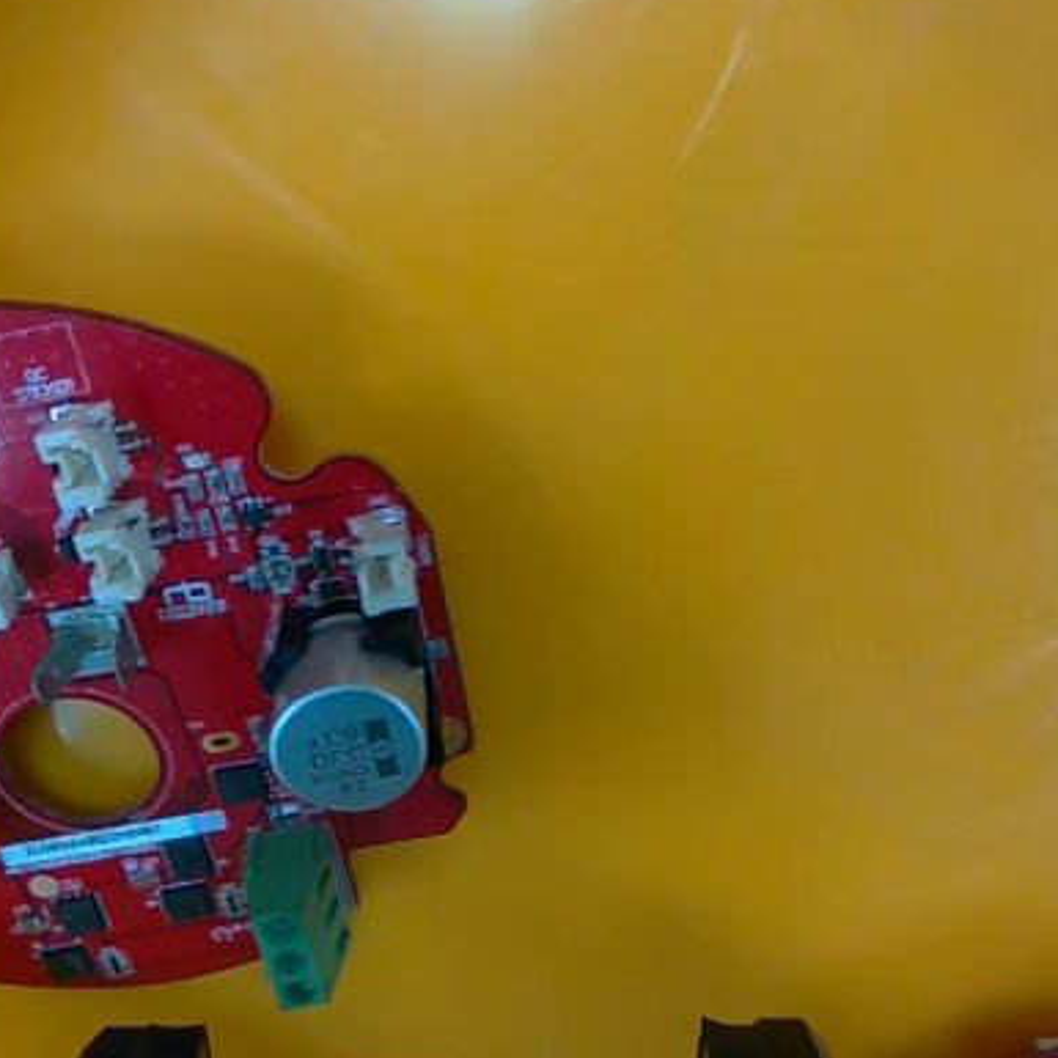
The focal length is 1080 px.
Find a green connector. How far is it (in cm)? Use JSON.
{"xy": [298, 899], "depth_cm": 12.2}
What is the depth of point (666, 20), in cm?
11.1
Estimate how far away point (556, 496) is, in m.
0.126
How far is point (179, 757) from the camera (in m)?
0.126
